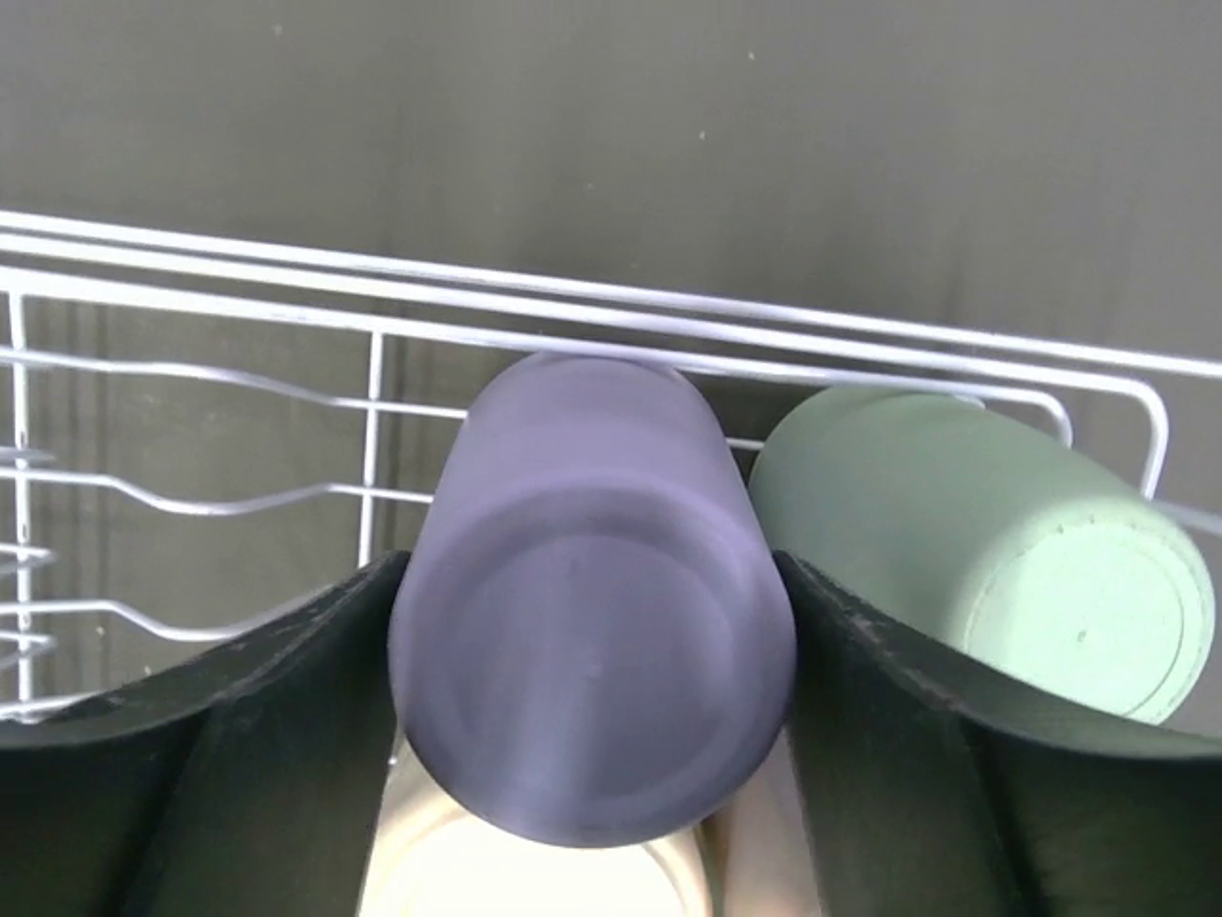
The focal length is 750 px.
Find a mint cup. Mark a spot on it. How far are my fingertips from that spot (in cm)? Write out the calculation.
Where the fingertips would meet: at (592, 566), depth ≈ 14.9 cm
Mint cup: at (999, 543), depth ≈ 13.3 cm
Ahead = object depth - fingertip depth = 13.3 - 14.9 = -1.6 cm
Right of the fingertips ≈ 7.3 cm
Down from the fingertips ≈ -0.6 cm
Straight-line distance = sqrt(ahead^2 + right^2 + down^2) = sqrt((-1.6)^2 + 7.3^2 + (-0.6)^2) = 7.5 cm
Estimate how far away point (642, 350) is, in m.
0.237
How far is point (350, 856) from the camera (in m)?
0.108
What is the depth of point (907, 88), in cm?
23.2
